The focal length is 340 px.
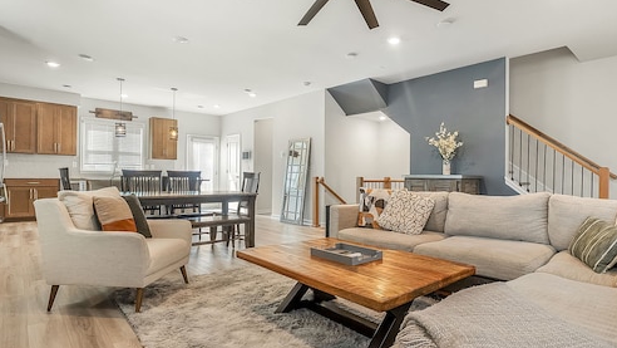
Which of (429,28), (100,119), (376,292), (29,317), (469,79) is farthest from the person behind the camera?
(100,119)

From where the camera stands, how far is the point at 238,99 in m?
8.13

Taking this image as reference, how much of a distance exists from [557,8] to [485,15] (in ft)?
2.20

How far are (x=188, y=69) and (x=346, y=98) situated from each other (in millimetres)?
2941

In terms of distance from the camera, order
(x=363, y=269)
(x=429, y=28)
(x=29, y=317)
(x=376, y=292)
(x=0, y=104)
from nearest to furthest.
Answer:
(x=376, y=292) < (x=363, y=269) < (x=29, y=317) < (x=429, y=28) < (x=0, y=104)

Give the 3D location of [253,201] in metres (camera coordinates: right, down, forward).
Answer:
(-0.71, 0.37, 4.64)

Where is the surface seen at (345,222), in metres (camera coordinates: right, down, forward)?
(0.40, 0.52, 3.60)

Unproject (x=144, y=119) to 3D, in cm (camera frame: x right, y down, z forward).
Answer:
(-410, -136, 914)

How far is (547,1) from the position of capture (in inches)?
125

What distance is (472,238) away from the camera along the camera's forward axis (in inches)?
114

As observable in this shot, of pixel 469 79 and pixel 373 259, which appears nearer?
pixel 373 259

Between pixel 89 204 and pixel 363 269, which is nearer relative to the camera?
pixel 363 269

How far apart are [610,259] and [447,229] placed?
54.3 inches

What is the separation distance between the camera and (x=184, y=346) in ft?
6.68

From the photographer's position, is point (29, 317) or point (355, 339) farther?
point (29, 317)

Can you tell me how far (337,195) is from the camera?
7.03m

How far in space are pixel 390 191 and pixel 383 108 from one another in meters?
3.31

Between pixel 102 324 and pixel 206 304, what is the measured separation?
25.7 inches

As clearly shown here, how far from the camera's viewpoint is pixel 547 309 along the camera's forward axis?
133cm

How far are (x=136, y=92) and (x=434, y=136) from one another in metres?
6.20

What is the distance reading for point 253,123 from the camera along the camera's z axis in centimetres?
895

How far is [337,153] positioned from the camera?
724cm

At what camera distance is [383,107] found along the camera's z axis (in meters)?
6.51
